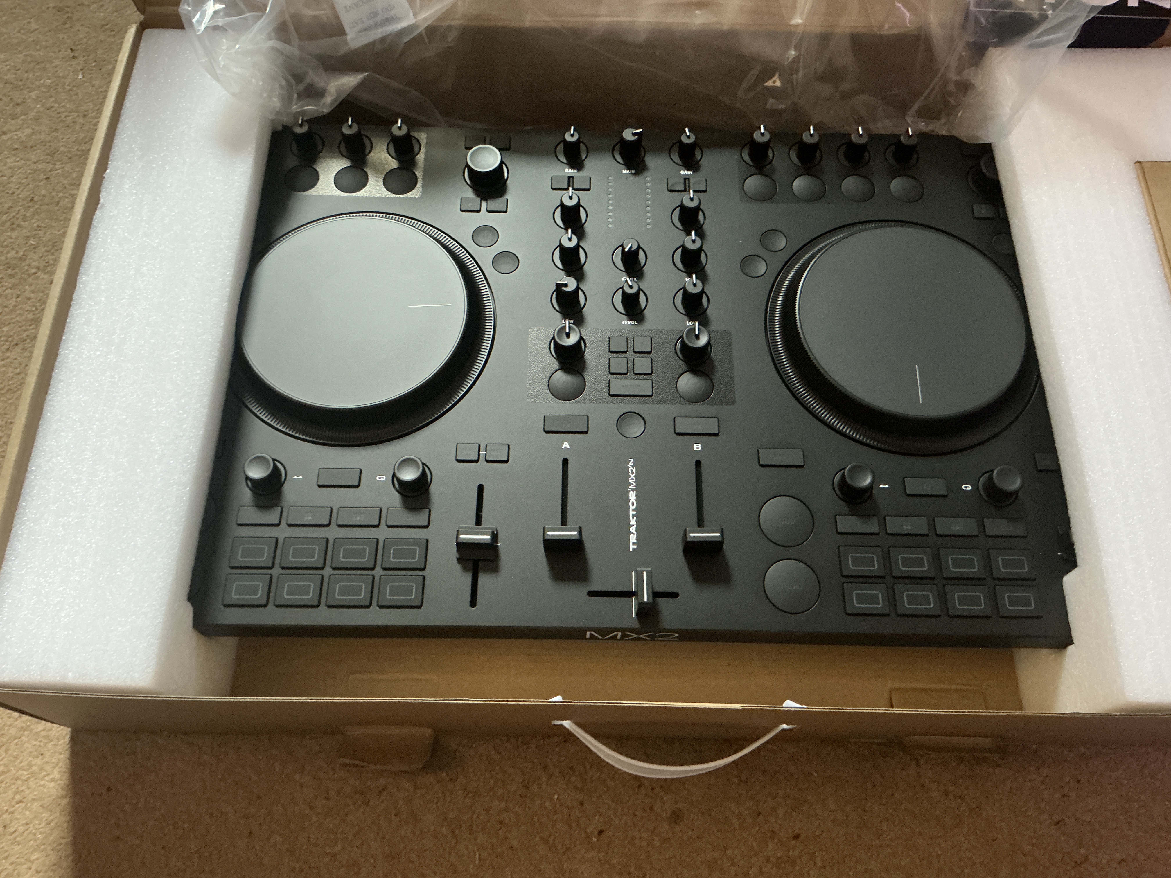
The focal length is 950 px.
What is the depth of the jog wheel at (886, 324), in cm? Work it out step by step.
Edges: (766, 334), (1029, 336)
Actual size ≈ 13.7 cm
Size in the image = √((1029 - 766)² + (336 - 334)²) = 263 px
Depth = focal length × actual size / size in the image = 950 × 13.7 / 263 = 49.5 cm
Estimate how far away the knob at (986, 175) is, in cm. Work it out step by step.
Edges: (989, 152), (989, 198)
Actual size ≈ 2.6 cm
Size in the image = 198 - 152 = 46 px
Depth = focal length × actual size / size in the image = 950 × 2.6 / 46 = 53.7 cm
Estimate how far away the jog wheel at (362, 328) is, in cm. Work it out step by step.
Edges: (238, 328), (494, 328)
Actual size ≈ 13.7 cm
Size in the image = 494 - 238 = 256 px
Depth = focal length × actual size / size in the image = 950 × 13.7 / 256 = 50.8 cm
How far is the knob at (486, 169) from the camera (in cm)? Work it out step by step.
Edges: (483, 144), (483, 194)
Actual size ≈ 2.9 cm
Size in the image = 194 - 144 = 50 px
Depth = focal length × actual size / size in the image = 950 × 2.9 / 50 = 55.1 cm
